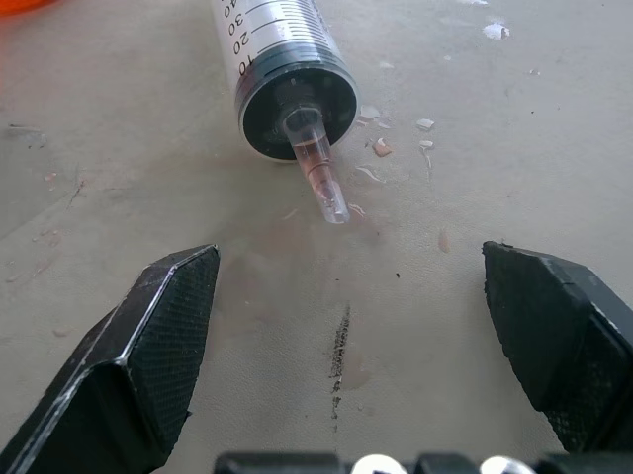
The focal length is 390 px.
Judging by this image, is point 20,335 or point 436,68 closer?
point 20,335

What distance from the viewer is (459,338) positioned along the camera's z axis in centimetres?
9.7

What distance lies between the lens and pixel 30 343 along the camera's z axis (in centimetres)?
10.1

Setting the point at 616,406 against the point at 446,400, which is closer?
the point at 616,406

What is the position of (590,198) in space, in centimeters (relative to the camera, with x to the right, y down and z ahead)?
(8.2, -1.1, 11.3)

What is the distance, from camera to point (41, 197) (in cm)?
12.4

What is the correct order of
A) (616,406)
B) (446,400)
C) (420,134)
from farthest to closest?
(420,134) → (446,400) → (616,406)

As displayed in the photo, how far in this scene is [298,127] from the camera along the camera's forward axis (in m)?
0.105

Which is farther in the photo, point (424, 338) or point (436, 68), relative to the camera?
point (436, 68)

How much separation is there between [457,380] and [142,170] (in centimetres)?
11.2

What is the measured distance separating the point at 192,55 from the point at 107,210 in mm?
71

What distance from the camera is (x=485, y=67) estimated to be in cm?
14.1

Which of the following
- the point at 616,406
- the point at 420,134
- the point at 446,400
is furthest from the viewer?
the point at 420,134

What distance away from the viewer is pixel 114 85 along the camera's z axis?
0.146m

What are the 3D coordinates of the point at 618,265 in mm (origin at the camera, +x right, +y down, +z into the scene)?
(81, 7, 102)

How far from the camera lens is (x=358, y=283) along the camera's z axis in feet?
0.348

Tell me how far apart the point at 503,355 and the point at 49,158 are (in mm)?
151

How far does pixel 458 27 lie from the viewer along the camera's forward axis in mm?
150

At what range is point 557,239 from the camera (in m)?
0.108

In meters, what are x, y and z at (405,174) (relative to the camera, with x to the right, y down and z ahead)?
(0.029, -0.020, 0.123)

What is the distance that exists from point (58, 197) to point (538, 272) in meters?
0.136

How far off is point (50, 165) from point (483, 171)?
0.142m

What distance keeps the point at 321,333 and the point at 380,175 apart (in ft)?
0.174
